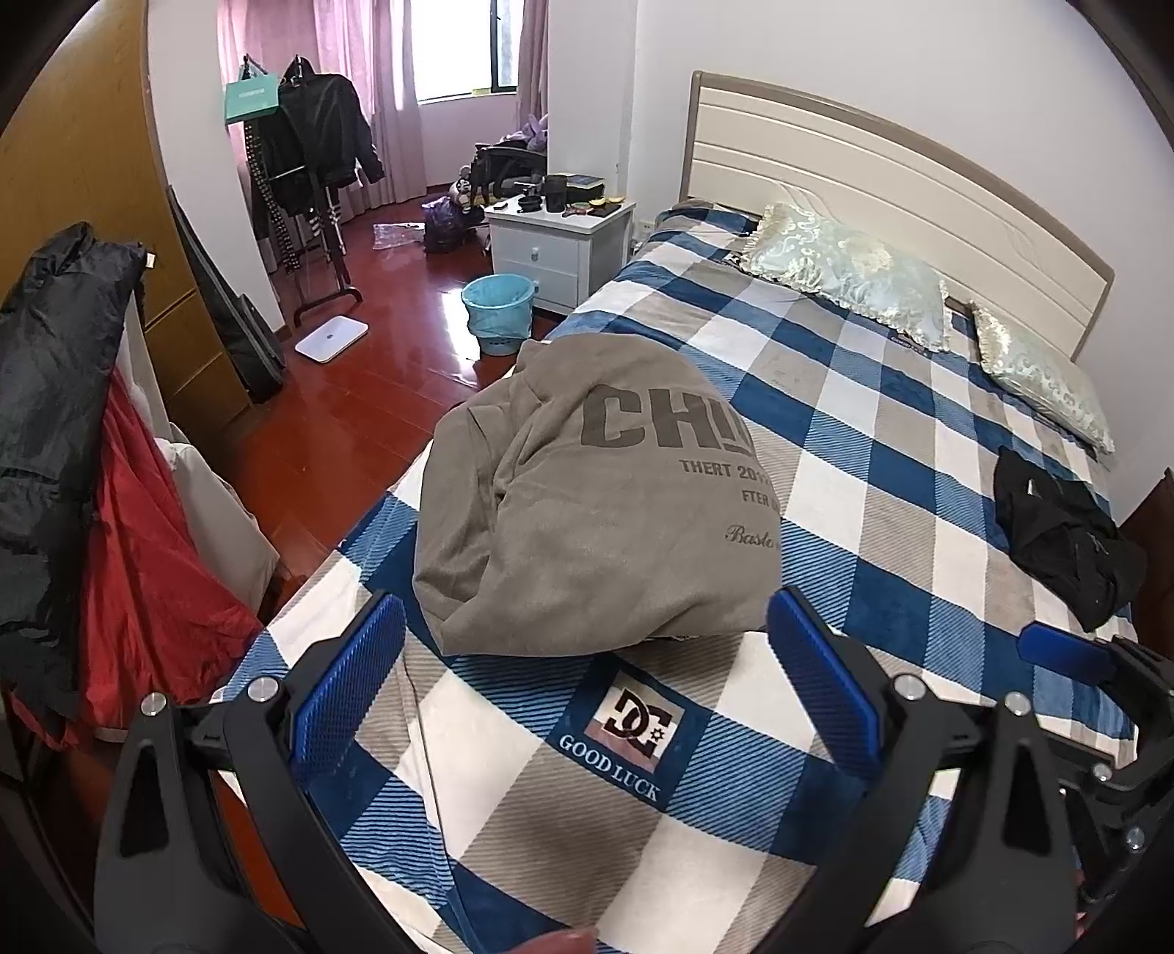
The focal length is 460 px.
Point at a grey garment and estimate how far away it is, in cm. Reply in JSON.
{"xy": [601, 505], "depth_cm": 34.5}
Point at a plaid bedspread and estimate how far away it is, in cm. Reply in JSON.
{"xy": [486, 800], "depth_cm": 37.4}
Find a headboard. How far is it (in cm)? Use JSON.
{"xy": [760, 144], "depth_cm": 116.3}
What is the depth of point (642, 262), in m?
1.14
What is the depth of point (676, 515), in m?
0.35
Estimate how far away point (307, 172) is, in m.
1.39
